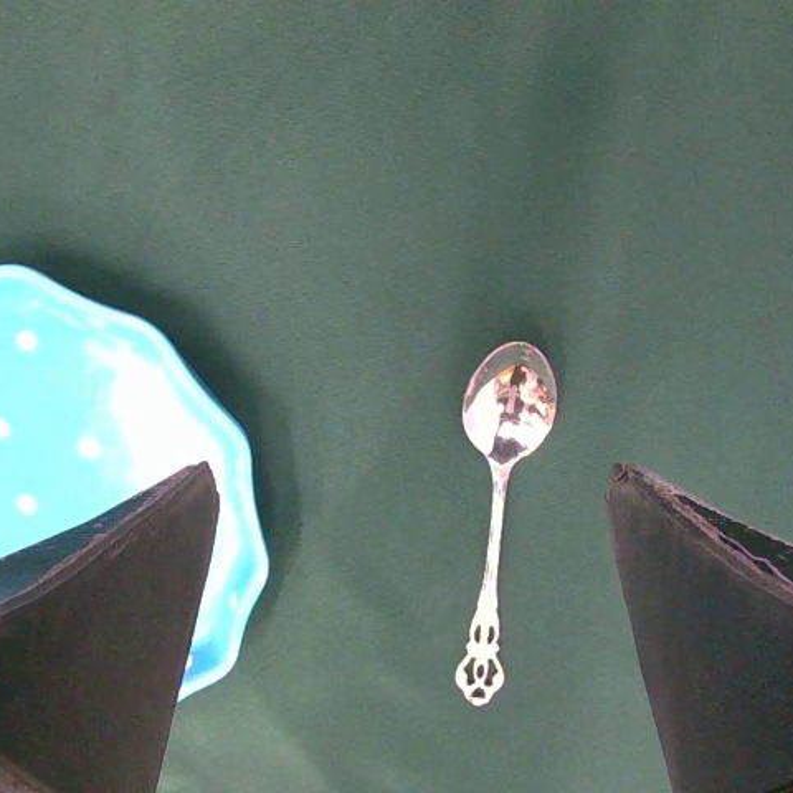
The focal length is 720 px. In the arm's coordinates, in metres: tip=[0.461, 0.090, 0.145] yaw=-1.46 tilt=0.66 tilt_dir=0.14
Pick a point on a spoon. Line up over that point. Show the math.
Spoon: at (511, 392)
Where the gripper would land: (422, 368)
Gap right in the picture ≈ 0.032 m
Gap up in the picture ≈ -0.005 m
Picture right, in the arm's axes = (cos(yaw), sin(yaw)) = (cos(-1.46), sin(-1.46)) = (0.111, -0.994)
Picture up, in the arm's axes = (-sin(yaw), cos(yaw)) = (0.994, 0.111)
Move = gap right × picture right + gap up × picture up = 0.032 × (0.111, -0.994) + (-0.005) × (0.994, 0.111) = (-0.001, -0.032) m
New position = tip + move = (0.461, 0.090) + (-0.001, -0.032) = (0.460, 0.058) m
Length of the move = √((-0.001)² + (-0.032)²) = 0.032 m
Already lined up (within 0.02 m)? 0.032 ≥ 0.02, so no
